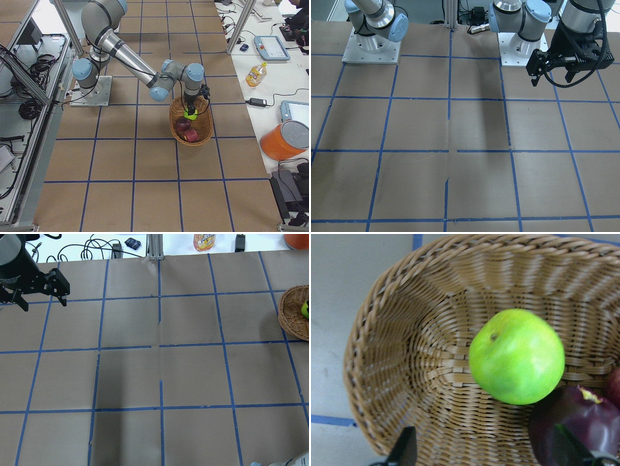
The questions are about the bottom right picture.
Lateral offset, tool tip to the maroon apple at (x=582, y=422)? No need to be exact.
Answer:
Right 9 centimeters
What three-part shift, in the hand's frame, reaches the wicker basket at (x=397, y=378)? No need to be exact.
Answer:
Left 8 centimeters / up 2 centimeters / forward 8 centimeters
The maroon apple at (x=582, y=422): still ahead of the fingertips after they advance 2 centimeters in the direction they face? Write 1 for yes and 0 for no.
Answer:
1
